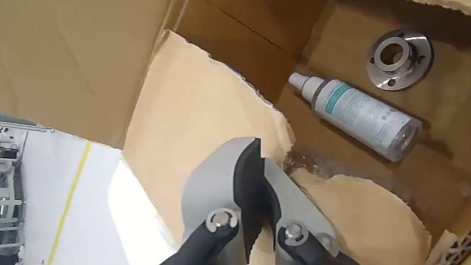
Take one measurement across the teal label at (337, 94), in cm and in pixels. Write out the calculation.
Real size ≈ 3.1 cm
Edge pixels: (325, 111), (346, 84)
Size in the image = sqrt((346 - 325)^2 + (111 - 84)^2) = 34 px
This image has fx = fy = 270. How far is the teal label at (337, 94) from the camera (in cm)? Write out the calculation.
Depth = focal length * real size / size in the image = 270 * 3.1 / 34 = 24.6 cm
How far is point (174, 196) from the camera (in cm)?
19.0
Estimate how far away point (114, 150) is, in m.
2.009
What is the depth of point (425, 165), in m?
0.231
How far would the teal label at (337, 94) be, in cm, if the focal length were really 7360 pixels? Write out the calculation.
Depth = focal length * real size / size in the image = 7360 * 3.1 / 34 = 671.1 cm
